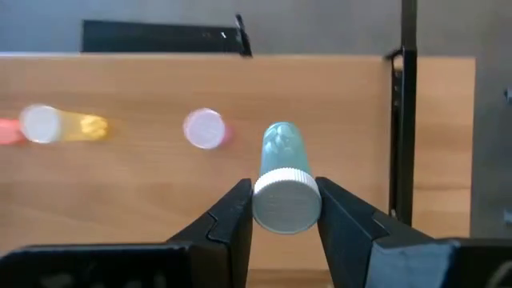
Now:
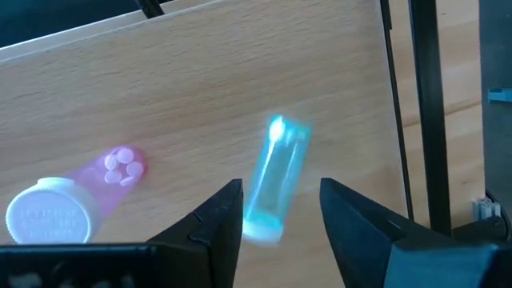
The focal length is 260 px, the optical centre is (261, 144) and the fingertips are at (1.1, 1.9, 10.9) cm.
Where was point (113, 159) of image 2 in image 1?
[211, 128]
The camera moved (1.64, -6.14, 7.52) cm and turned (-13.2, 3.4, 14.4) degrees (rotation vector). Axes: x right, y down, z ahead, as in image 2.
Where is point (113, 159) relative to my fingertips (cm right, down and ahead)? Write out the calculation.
Match in image 1: (211, 128)
Lens distortion: small
Without the rotation = (211, 128) rotated by (13.2, -3.4, -14.4) degrees = (182, 82)
Disparity in y = 82 - 159 = -77 px
Pixels from centre = 82 - 144 = -62 px
Depth = (focal length * move down - pixels from centre * move ahead) / disparity = (260 * (-6.14) - (-62) * 7.52) / (-77) = (-1596.4 - (-466.24)) / (-77) = -1130.16 / (-77) = 14.7 cm
Right of the camera = (x - centre x) * depth / focal length = (113 - 261) * 14.7 / 260 = -8.4 cm
Down from the camera = (y - centre y) * depth / focal length = (159 - 144) * 14.7 / 260 = 0.8 cm
From the fingertips = (right, down, depth) - fingertips = (-8.4, 0.8, 14.7) - (1.1, 1.9, 10.9) = (-9.5, -1.1, 3.8) cm
Would closing now pinch that exact spot? no
